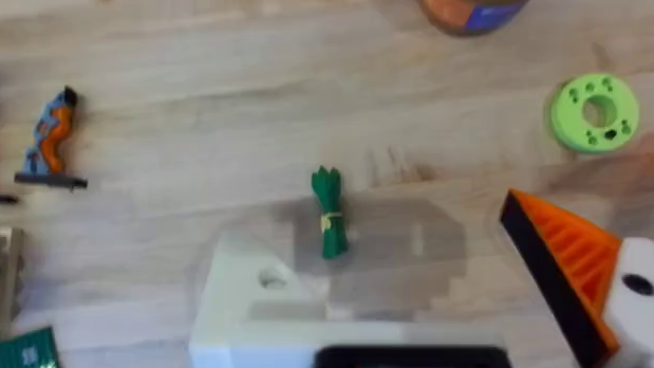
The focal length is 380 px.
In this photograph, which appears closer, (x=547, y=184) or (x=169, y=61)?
(x=547, y=184)

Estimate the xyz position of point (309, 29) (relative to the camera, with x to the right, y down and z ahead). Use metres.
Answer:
(-0.022, -0.191, 0.475)

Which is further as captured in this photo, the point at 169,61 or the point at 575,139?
the point at 169,61

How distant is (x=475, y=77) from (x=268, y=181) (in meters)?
0.276

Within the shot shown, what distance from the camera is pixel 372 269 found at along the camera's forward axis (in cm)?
43.9

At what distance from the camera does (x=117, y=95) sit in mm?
475

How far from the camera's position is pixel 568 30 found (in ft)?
1.521

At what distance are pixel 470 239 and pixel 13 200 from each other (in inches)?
21.40

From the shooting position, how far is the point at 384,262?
0.440 meters

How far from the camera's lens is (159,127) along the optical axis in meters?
0.468

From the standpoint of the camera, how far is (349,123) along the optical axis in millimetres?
461

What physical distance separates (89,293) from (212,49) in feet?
1.071

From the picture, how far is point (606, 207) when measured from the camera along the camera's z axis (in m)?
0.438

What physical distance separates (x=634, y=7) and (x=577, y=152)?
0.191 meters

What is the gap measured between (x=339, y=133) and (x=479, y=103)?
0.553 ft

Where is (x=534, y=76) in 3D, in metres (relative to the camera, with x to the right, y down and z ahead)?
(0.245, -0.127, 0.459)

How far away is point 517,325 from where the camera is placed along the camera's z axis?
425 mm

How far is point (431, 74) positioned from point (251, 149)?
0.233 m

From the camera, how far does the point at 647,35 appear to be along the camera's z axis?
1.508ft

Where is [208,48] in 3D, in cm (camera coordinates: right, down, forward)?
(-14.7, -16.9, 47.7)
